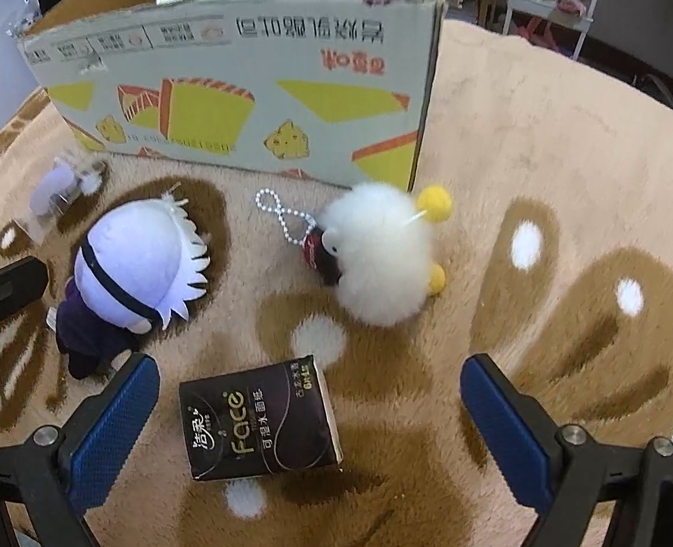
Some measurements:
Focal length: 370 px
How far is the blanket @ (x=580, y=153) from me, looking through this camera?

roughly 0.205 m

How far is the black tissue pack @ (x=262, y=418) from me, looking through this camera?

roughly 0.139 m

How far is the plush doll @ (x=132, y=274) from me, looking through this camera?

roughly 0.147 m

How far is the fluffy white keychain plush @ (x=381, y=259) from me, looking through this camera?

roughly 0.142 m

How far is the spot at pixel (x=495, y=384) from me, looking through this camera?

roughly 0.092 m

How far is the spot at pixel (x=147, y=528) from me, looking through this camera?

roughly 0.136 m

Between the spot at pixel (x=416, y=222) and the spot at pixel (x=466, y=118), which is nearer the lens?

the spot at pixel (x=416, y=222)

